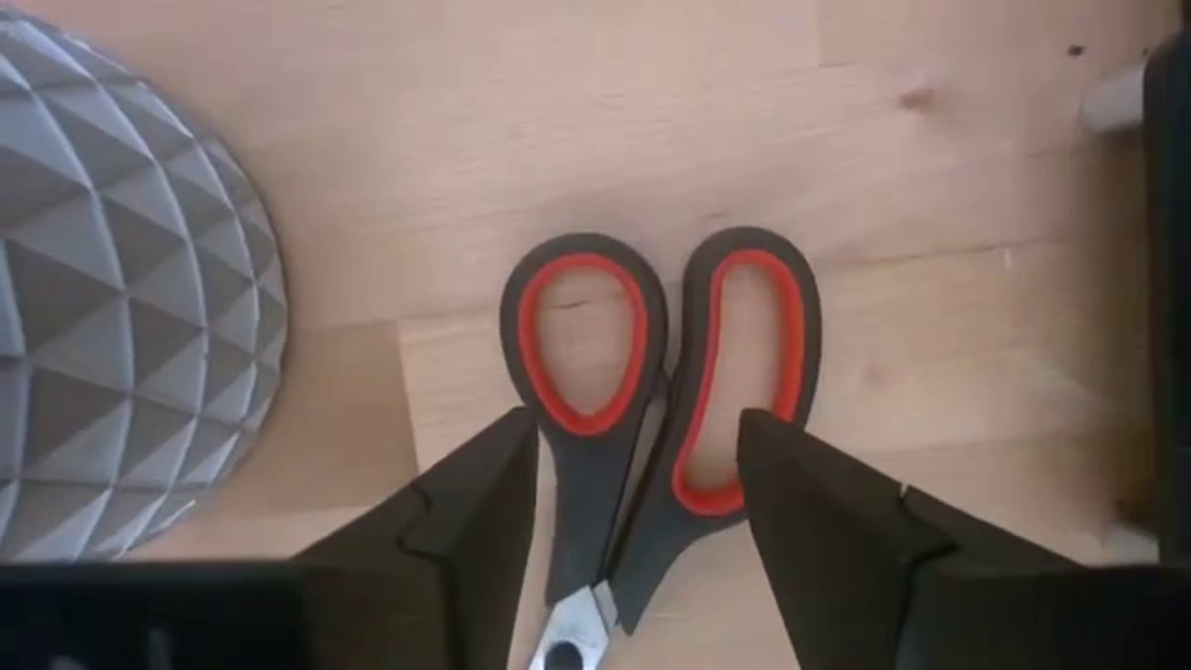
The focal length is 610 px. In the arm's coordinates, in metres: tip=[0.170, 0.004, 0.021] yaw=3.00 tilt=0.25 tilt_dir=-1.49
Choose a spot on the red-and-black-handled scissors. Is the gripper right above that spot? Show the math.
Red-and-black-handled scissors: pixel (654, 373)
Spot straight below the gripper: (648, 394)
Gap right in the image ≈ 0.001 m
Gap up in the image ≈ 0.005 m
Image right, in the arm's axes = (cos(yaw), sin(yaw)) = (cos(3.00), sin(3.00)) = (-0.990, 0.141)
Image up, in the arm's axes = (-sin(yaw), cos(yaw)) = (-0.141, -0.990)
Move = gap right × image right + gap up × image up = 0.001 × (-0.990, 0.141) + 0.005 × (-0.141, -0.990) = (-0.002, -0.005) m
Goal = tip + move = (0.170, 0.004) + (-0.002, -0.005) = (0.168, -0.001) m
Length of the move = √((-0.002)² + (-0.005)²) = 0.005 m
Lined up (within 0.02 m)? 0.005 < 0.02, so yes
